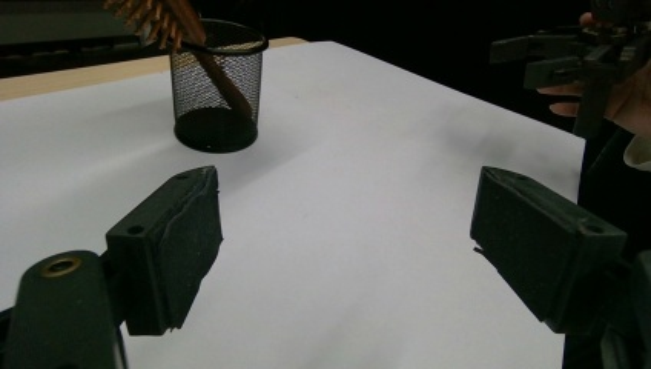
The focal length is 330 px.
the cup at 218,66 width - 74 millimeters
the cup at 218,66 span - 128 millimeters
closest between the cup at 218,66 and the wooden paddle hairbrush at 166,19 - the wooden paddle hairbrush
